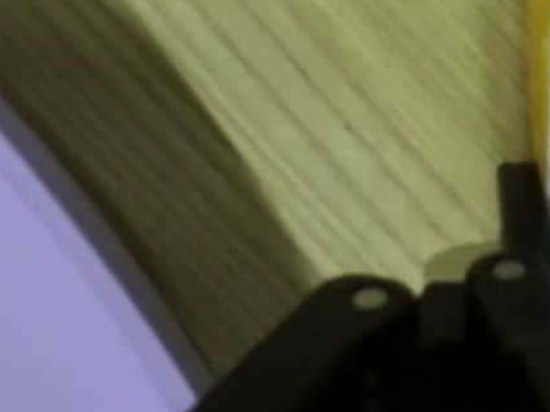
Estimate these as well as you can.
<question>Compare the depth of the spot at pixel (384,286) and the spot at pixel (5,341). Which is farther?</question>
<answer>The spot at pixel (5,341).</answer>
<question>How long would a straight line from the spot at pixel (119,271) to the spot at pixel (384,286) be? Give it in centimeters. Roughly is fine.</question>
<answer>5 cm.</answer>
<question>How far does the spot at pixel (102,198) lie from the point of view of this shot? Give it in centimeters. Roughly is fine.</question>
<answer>19 cm.</answer>
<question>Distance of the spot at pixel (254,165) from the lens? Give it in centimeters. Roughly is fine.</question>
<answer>18 cm.</answer>
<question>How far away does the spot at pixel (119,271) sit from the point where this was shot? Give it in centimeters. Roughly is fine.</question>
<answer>16 cm.</answer>
